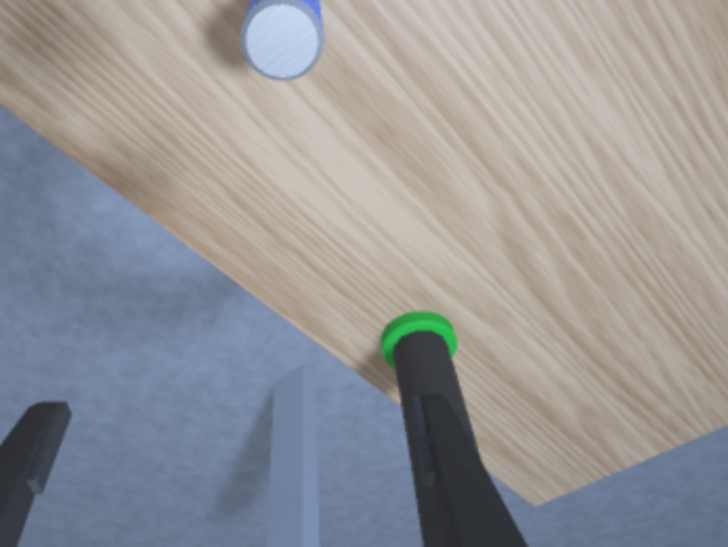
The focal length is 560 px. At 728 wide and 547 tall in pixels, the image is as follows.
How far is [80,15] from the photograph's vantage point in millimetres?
434

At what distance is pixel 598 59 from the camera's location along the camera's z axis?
1.666 feet

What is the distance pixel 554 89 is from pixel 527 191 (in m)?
0.108

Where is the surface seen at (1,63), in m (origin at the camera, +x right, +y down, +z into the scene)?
(-0.318, -0.184, 0.451)

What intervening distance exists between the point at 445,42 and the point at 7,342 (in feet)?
6.011

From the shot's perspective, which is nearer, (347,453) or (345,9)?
(345,9)

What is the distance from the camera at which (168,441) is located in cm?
214.2

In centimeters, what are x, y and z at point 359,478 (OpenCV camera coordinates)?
(-2.5, 83.8, 238.5)

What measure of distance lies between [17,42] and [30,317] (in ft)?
4.953

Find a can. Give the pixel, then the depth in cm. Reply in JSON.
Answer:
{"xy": [284, 24], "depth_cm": 33.3}

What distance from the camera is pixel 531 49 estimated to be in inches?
19.49

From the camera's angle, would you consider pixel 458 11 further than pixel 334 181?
No

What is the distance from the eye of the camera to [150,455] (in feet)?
7.188

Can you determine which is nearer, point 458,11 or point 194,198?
point 458,11

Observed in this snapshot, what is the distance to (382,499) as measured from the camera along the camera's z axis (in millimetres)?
2494

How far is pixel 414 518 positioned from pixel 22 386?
1722mm

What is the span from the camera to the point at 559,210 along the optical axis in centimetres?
60.6

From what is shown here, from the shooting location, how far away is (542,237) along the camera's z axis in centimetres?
62.7
